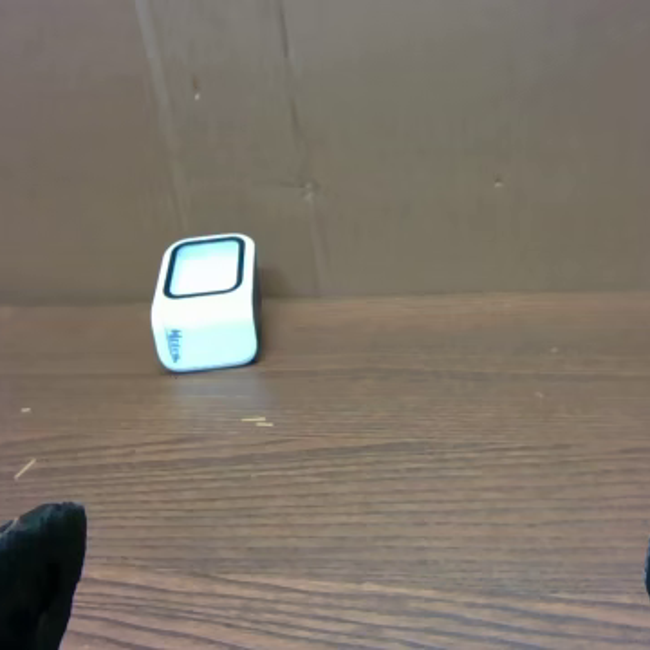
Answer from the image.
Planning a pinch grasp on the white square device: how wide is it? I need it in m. 0.096
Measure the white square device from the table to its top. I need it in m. 0.088
